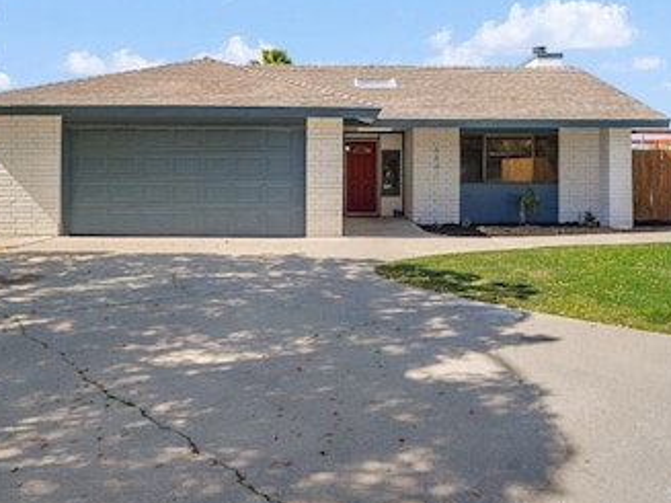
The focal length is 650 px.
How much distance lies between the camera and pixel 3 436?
375 centimetres

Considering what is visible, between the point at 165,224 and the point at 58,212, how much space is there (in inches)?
87.1

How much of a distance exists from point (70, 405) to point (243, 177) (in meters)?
9.84

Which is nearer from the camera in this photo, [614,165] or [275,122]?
[275,122]

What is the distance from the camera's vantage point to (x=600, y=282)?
8.44 m

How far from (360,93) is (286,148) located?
5167 mm

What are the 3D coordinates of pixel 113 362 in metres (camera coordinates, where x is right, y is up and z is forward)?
(-1.71, -0.83, 5.10)

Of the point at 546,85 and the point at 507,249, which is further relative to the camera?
the point at 546,85

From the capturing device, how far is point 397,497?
305cm

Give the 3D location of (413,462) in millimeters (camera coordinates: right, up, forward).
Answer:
(394, -1053, 3401)

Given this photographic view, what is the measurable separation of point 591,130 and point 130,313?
13.9m

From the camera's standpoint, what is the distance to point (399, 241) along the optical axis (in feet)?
43.1

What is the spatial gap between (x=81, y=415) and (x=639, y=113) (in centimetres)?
1558

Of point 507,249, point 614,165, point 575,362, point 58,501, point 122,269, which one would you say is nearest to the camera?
point 58,501

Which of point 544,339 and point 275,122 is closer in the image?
point 544,339

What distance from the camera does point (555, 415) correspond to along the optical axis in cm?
404

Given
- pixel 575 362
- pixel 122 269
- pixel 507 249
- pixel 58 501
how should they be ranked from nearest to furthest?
pixel 58 501
pixel 575 362
pixel 122 269
pixel 507 249

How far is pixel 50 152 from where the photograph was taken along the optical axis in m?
13.4

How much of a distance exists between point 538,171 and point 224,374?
14.1m

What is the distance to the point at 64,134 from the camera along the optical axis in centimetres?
1350

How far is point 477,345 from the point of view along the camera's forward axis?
553 centimetres

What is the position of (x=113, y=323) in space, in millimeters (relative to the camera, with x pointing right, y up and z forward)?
(-2122, -665, 6294)

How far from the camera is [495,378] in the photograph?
4.70 m
